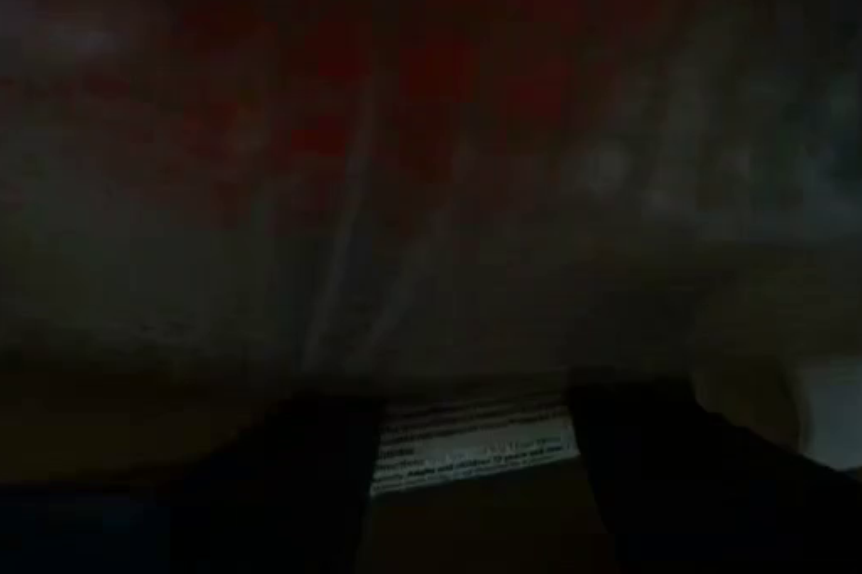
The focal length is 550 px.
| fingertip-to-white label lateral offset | left 0.3 centimetres |
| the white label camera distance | 10.3 centimetres |
